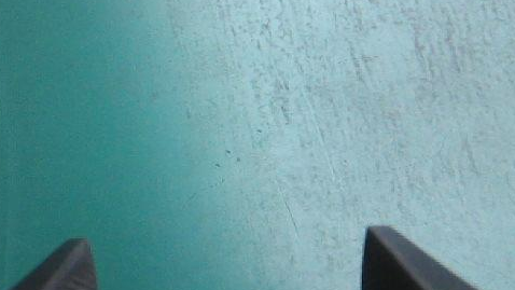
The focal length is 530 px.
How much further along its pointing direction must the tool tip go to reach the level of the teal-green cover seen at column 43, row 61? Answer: Close to 346 millimetres.
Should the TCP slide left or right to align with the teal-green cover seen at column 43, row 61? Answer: From what I can see, left.
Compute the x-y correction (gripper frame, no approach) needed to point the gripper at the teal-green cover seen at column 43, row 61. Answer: Shift 149 millimetres to the left and 33 millimetres down.
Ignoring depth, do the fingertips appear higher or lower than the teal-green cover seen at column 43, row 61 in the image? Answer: The fingertips are lower in the image.
